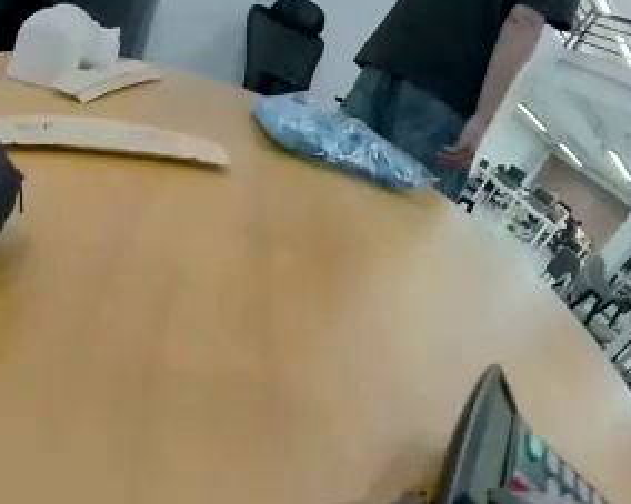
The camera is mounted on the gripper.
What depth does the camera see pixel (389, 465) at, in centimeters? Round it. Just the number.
12
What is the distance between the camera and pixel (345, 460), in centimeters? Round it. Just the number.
12
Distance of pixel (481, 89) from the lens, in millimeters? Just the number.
885
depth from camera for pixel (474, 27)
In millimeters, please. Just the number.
844
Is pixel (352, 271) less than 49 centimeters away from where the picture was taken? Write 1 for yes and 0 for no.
1
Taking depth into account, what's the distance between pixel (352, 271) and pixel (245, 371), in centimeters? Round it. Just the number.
13
